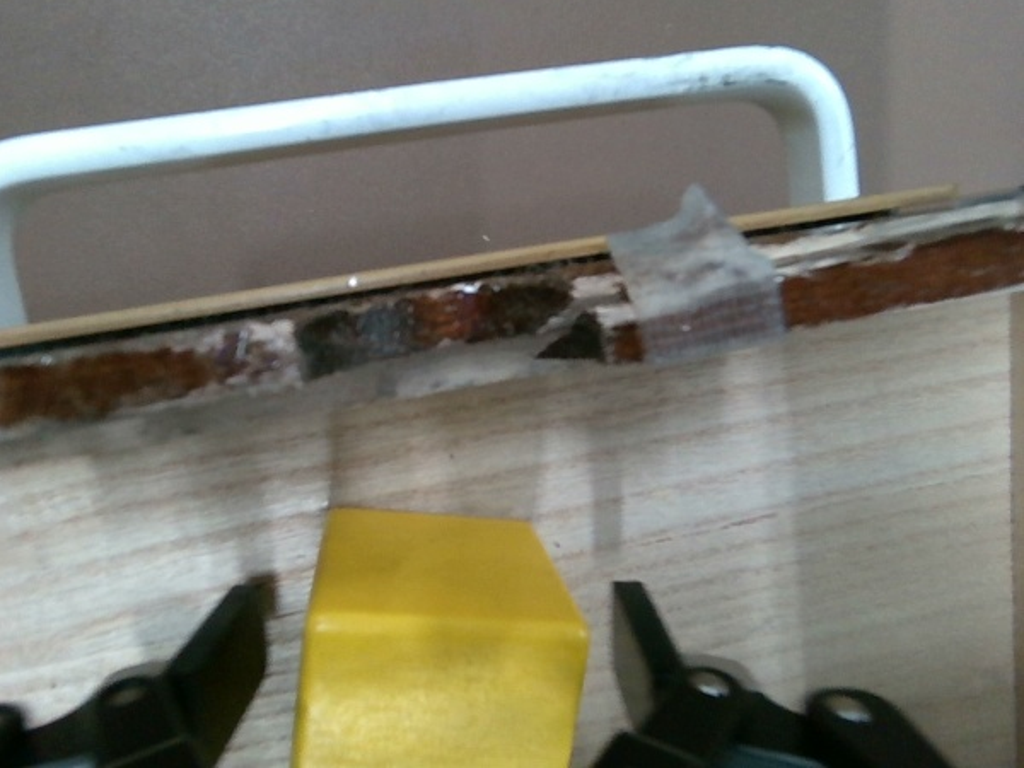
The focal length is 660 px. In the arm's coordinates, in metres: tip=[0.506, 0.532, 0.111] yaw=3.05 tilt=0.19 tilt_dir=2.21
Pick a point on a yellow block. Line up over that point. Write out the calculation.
Yellow block: at (446, 635)
Spot straight below the gripper: (438, 601)
Offset right in the picture ≈ -0.001 m
Offset up in the picture ≈ 0.025 m, after correcting for the viewing angle (in raw pixels, the point is below the landing spot)
Picture right, in the arm's axes = (cos(yaw), sin(yaw)) = (cos(3.05), sin(3.05)) = (-0.996, 0.091)
Picture up, in the arm's axes = (-sin(yaw), cos(yaw)) = (-0.091, -0.996)
Move = offset right × picture right + offset up × picture up = -0.001 × (-0.996, 0.091) + 0.025 × (-0.091, -0.996) = (-0.001, -0.025) m
New position = tip + move = (0.506, 0.532) + (-0.001, -0.025) = (0.505, 0.507) m
Length of the move = √((-0.001)² + (-0.025)²) = 0.025 m
Lined up before the move (within 0.02 m)? 0.025 ≥ 0.02, so no
